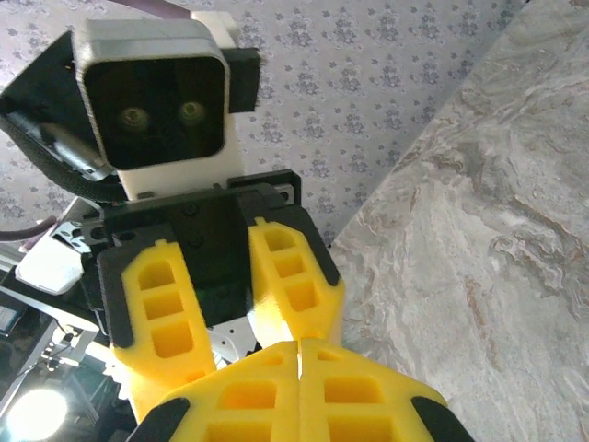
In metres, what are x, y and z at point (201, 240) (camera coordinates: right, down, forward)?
(-0.040, 0.008, 0.153)

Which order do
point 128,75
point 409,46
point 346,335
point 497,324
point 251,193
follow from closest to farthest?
point 128,75 → point 251,193 → point 497,324 → point 346,335 → point 409,46

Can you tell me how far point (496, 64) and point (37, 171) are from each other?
858 mm

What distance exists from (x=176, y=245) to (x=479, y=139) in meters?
0.571

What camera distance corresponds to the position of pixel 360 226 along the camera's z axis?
71.4 cm

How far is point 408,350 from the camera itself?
18.75 inches

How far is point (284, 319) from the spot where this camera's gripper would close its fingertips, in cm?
2.0

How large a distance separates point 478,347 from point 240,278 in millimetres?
349

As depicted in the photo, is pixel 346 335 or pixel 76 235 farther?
pixel 346 335

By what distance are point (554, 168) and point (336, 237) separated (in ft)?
1.571

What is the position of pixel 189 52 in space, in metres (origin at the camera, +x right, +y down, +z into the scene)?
(-0.032, -0.051, 0.108)

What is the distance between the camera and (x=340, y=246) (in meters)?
0.732

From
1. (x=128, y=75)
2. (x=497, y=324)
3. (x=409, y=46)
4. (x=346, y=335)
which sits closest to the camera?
(x=128, y=75)

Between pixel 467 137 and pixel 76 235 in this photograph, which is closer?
pixel 76 235

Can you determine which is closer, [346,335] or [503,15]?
[346,335]

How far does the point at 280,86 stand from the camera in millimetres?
687

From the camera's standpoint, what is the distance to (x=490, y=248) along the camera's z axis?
45.5 centimetres

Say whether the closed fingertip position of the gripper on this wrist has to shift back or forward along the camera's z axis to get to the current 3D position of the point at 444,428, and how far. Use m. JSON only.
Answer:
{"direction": "back", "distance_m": 0.039}

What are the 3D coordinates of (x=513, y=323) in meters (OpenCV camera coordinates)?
(0.236, 0.111, 0.386)

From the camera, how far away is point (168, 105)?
0.119 meters

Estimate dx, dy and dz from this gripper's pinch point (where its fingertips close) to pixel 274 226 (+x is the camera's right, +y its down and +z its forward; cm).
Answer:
(-0.9, -3.4, 4.5)

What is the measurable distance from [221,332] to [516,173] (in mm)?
443

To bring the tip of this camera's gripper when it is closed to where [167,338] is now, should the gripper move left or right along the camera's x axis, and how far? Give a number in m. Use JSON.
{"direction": "left", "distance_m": 0.040}

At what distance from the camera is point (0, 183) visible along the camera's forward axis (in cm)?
66.2

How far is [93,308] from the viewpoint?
148mm

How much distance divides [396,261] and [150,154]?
1.658 feet

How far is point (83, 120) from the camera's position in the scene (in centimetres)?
17.7
